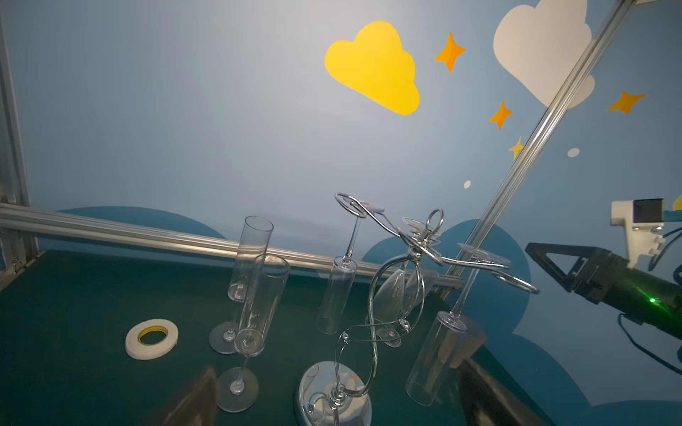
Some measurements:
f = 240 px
Input: camera distance: the point at (x=75, y=390) less than the point at (x=473, y=241)?
Output: Yes
Input: Which one is deeper in the image, the point at (x=144, y=331) or the point at (x=577, y=369)?
Output: The point at (x=577, y=369)
Input: Find the depth of the point at (x=298, y=52). Give it in centimeters.
Output: 46.5cm
Input: How far from the camera would you say the point at (x=93, y=391) is (centimeters)?
Output: 32.5cm
Input: How far does the point at (x=414, y=50) lie from the point of view of this shot (centimeters)?
Output: 53.1cm
Input: Measure the point at (x=577, y=369) to the point at (x=298, y=52), straight line. Give it in centimeters.
Output: 97.4cm
